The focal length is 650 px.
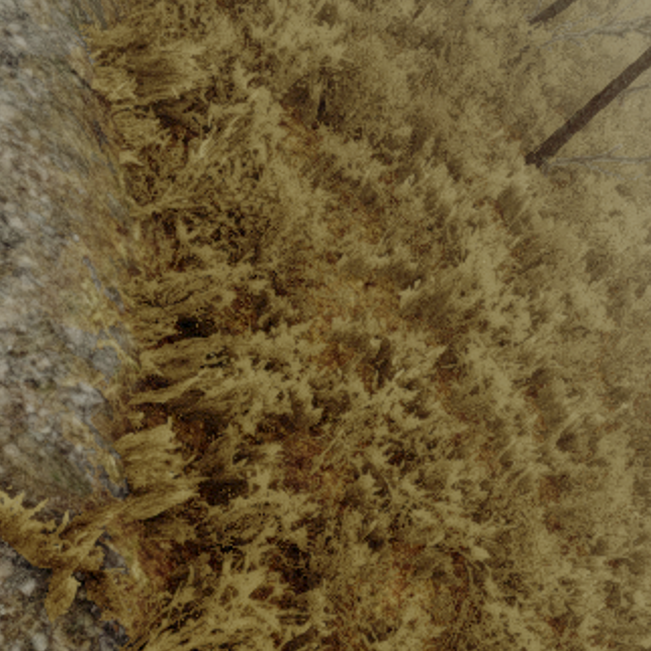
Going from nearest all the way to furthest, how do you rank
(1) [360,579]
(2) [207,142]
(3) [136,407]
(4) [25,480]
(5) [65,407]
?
(4) [25,480], (5) [65,407], (3) [136,407], (1) [360,579], (2) [207,142]

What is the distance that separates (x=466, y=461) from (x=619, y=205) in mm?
3624

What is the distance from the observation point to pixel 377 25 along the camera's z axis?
584 centimetres

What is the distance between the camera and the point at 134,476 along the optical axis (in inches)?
114

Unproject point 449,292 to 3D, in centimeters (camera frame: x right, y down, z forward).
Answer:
(86, -20, 439)

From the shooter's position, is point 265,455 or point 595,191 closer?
point 265,455

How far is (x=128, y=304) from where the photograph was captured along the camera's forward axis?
11.2 ft

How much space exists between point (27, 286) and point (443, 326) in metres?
2.66

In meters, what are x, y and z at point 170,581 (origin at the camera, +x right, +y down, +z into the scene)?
(-0.70, 1.18, 2.92)

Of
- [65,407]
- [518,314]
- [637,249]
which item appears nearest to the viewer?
[65,407]

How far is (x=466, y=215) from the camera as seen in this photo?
4.92 m

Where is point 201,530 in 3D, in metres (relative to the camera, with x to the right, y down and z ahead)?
(-0.58, 0.99, 3.08)

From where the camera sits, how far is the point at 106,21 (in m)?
4.19

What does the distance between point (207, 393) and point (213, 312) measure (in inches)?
21.4

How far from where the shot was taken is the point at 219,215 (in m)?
3.67

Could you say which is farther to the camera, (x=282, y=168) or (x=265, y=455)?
(x=282, y=168)

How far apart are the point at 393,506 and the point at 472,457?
0.64 metres

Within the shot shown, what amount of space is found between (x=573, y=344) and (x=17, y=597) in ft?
12.2

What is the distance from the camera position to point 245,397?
3291 millimetres

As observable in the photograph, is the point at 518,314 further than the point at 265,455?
Yes

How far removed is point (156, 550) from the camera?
2926 mm

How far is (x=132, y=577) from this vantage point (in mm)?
2706

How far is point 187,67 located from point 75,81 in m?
0.68
